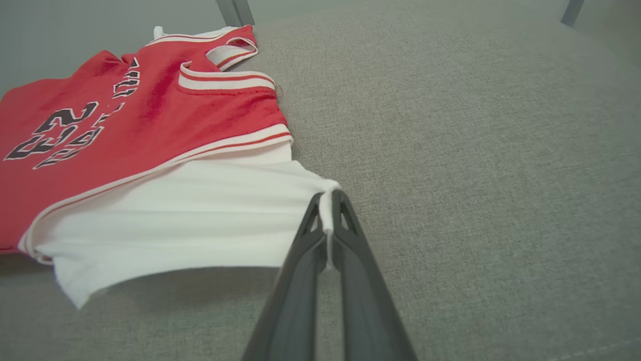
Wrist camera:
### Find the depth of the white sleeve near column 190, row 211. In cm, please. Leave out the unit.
14.6

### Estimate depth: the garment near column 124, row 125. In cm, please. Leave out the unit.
20.4

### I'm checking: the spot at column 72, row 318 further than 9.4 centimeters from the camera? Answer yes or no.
Yes

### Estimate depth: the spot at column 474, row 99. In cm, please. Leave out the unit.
19.1

